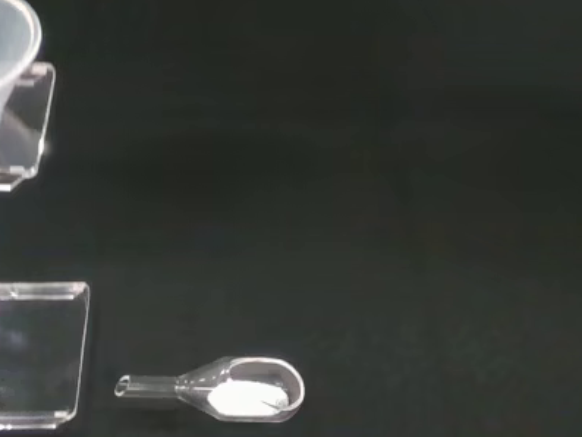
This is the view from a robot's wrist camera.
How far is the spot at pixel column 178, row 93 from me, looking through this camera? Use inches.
Around 27.7 in.
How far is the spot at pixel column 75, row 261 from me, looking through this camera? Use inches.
Around 22.7 in.
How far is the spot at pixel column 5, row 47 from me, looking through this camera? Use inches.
Around 15.2 in.
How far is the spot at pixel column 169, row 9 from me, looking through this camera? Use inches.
Around 30.8 in.
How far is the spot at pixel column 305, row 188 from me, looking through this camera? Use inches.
Around 25.2 in.
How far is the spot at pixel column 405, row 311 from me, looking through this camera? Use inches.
Around 22.5 in.
